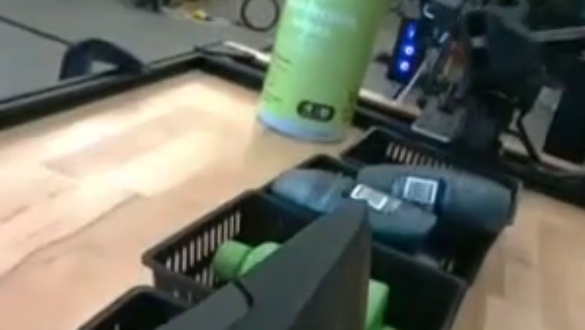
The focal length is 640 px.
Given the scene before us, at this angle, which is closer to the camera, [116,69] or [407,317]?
[407,317]

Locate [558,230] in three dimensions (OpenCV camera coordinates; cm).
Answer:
(25.9, 6.6, 59.1)

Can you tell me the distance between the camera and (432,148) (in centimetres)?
68.1

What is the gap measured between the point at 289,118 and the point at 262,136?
47 millimetres

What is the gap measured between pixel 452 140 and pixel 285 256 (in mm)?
644

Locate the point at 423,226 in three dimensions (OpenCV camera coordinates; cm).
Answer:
(9.3, 4.4, 44.5)

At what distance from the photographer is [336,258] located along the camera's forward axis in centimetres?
8.5

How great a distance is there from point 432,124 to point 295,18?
196 mm

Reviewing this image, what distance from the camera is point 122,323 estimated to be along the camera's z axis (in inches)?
12.81

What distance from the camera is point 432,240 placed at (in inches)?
18.13

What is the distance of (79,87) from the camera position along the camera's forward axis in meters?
0.632

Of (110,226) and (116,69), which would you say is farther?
(116,69)

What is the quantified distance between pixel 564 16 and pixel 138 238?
41.2 centimetres

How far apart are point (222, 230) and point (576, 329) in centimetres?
26.3

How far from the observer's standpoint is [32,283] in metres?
0.409

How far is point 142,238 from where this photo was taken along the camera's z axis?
1.511ft

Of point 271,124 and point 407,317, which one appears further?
point 271,124

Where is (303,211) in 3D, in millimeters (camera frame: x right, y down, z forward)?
(9, 30, 434)

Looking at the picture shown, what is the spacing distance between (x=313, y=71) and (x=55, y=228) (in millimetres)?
312

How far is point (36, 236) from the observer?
446mm

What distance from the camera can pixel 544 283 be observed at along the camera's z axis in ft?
1.616
